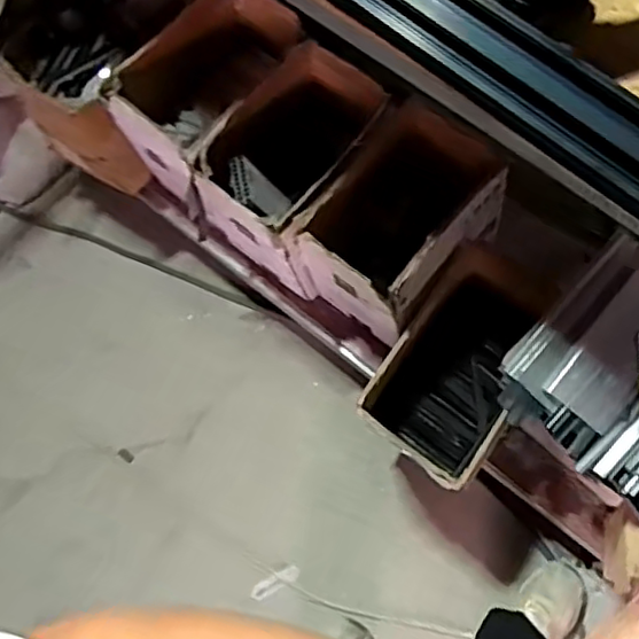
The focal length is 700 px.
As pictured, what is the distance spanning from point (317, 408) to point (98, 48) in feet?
2.756

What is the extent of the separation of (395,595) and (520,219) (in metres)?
0.761

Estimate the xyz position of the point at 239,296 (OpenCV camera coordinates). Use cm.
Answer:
(-17.0, -5.5, 165.5)

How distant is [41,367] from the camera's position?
1619mm

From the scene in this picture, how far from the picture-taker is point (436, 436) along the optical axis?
1242mm

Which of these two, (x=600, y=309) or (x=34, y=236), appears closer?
(x=600, y=309)

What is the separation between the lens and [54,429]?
1.577m

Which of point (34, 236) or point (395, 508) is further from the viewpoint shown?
point (34, 236)

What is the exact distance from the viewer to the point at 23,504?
59.77 inches

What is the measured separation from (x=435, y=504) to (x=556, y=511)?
27.7 centimetres

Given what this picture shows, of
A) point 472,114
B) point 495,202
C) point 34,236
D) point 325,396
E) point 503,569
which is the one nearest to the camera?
point 472,114

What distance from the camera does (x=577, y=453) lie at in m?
0.958

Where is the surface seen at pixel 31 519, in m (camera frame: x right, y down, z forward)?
(-0.537, 0.380, 1.505)

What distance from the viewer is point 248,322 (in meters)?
1.595

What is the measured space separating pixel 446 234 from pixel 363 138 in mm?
206

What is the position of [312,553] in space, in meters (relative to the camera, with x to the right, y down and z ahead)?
(-0.002, 0.455, 1.431)

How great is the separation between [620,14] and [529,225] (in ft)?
1.865

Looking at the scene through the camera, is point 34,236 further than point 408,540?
Yes

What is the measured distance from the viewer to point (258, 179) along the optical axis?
117.7cm

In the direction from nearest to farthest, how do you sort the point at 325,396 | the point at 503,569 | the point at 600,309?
the point at 600,309
the point at 503,569
the point at 325,396

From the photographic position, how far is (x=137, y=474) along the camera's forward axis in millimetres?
1530

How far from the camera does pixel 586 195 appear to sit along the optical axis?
2.194 ft

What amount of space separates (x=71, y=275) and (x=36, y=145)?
0.302 m
